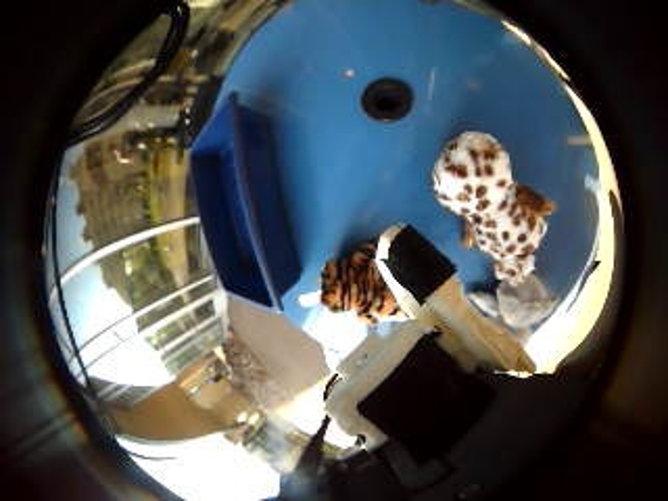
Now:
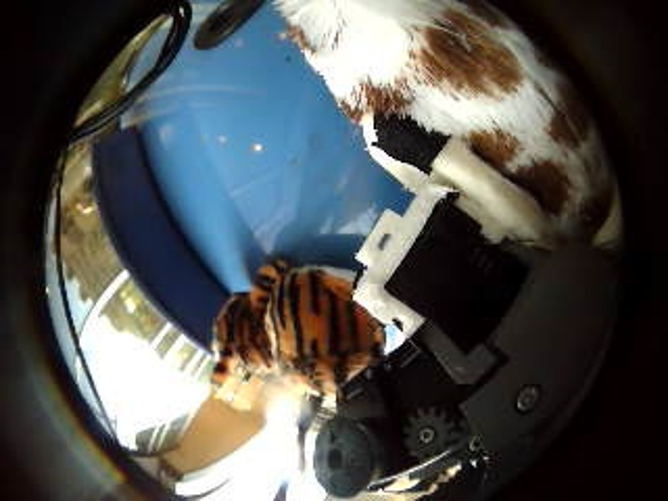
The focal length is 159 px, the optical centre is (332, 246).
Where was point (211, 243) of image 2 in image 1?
[319, 225]
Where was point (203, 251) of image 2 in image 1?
[302, 230]
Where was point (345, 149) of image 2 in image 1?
[426, 202]
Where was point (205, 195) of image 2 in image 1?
[339, 196]
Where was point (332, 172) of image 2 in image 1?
[419, 209]
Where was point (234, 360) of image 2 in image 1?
[337, 292]
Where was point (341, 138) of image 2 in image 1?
[425, 198]
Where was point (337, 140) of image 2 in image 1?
[424, 198]
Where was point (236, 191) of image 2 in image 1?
[367, 202]
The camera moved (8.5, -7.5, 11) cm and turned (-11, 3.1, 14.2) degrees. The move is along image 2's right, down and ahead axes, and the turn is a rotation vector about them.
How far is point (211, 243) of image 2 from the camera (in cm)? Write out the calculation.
Same point in image 1: (319, 225)
Lens distortion: too large to triangulate
Depth ≈ 15.4 cm
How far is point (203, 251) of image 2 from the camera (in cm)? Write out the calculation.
Same point in image 1: (302, 230)
Lens distortion: too large to triangulate
Depth ≈ 17.4 cm
